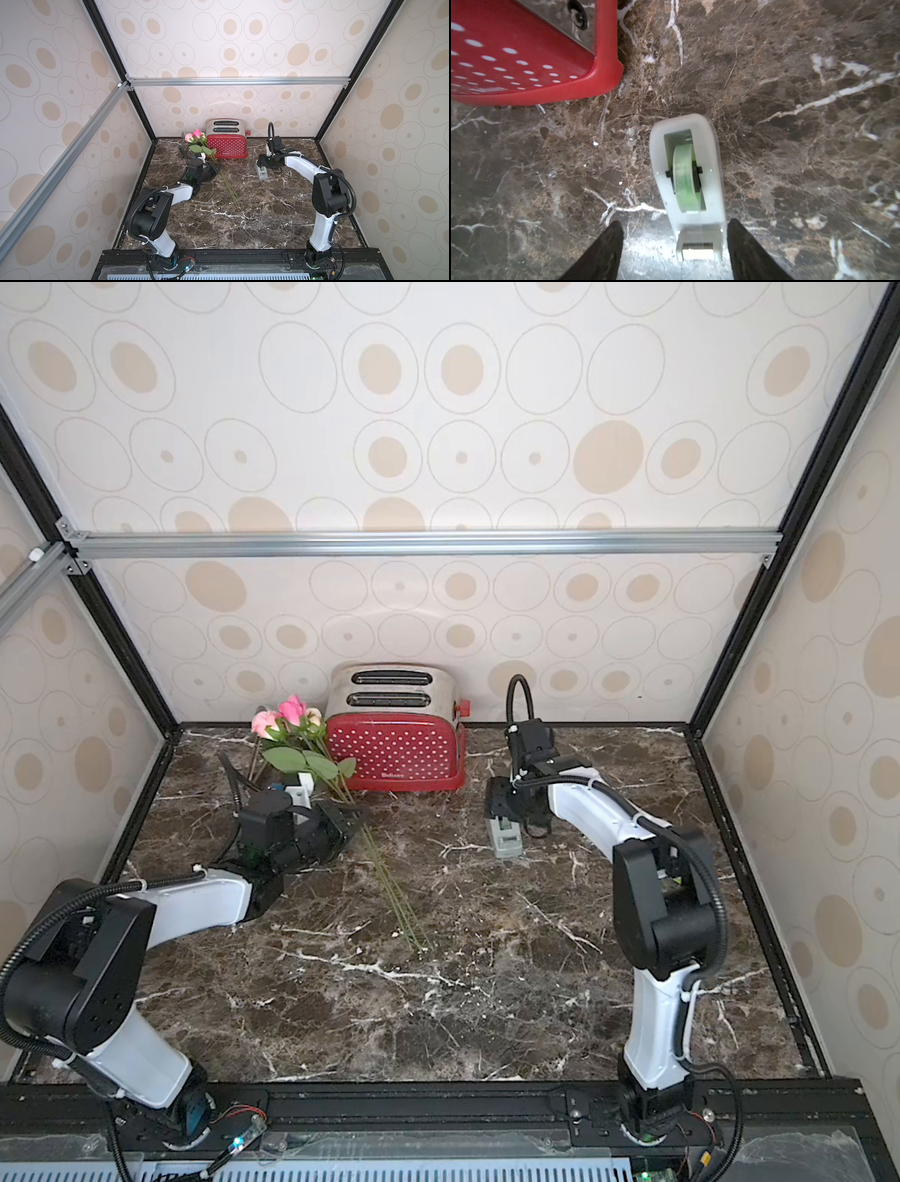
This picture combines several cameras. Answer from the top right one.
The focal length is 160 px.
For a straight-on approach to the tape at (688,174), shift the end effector 0.9 centimetres right and 1.7 centimetres up.
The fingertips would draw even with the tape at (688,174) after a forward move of 2.7 centimetres.
